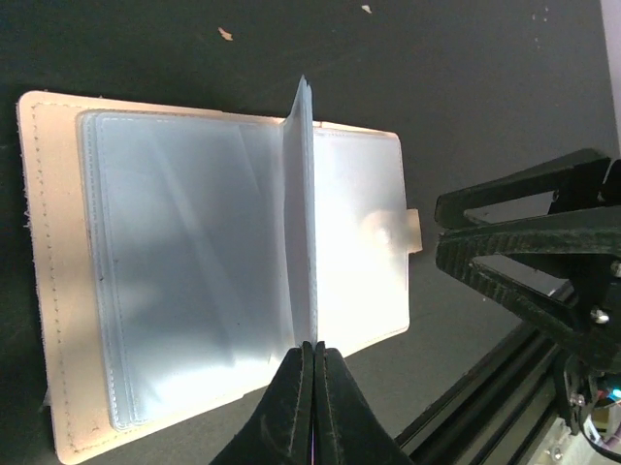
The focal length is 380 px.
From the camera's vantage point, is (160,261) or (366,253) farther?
(366,253)

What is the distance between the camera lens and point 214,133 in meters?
0.132

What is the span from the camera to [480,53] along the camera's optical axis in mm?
278

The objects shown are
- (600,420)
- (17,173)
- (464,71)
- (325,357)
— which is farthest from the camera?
(600,420)

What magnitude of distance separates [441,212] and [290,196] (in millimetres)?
98

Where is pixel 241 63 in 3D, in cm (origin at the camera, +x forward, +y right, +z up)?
(15.1, -2.8, 6.9)

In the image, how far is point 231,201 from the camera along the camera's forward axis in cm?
13.2

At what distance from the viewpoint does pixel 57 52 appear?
11.2 cm

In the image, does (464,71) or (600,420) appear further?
(600,420)

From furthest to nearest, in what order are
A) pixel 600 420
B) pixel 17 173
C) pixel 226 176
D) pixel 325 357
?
pixel 600 420, pixel 226 176, pixel 17 173, pixel 325 357

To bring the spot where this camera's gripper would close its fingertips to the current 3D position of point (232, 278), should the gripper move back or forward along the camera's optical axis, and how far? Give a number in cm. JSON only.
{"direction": "forward", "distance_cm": 3.5}

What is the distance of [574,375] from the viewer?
337mm

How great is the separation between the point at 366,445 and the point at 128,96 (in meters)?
0.123

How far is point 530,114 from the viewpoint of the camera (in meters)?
0.331

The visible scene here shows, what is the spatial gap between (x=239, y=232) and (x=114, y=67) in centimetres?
6.7

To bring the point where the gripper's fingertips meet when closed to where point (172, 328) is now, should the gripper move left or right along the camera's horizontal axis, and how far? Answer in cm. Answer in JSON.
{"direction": "left", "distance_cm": 4.4}

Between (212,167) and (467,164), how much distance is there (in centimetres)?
19.0

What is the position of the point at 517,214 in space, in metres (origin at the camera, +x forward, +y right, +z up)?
(0.304, 0.166, 0.017)

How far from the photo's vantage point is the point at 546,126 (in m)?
0.353

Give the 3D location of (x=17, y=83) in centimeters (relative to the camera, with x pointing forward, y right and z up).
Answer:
(10.5, -8.2, 4.3)

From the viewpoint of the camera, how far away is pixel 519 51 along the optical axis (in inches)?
12.72

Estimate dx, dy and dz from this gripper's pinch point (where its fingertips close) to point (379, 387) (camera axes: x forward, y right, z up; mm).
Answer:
(96, 34, -44)

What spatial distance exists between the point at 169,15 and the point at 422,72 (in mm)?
153

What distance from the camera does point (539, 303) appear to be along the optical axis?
0.509 ft

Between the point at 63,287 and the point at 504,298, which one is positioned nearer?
the point at 63,287

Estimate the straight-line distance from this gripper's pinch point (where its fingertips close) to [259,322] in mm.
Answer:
46
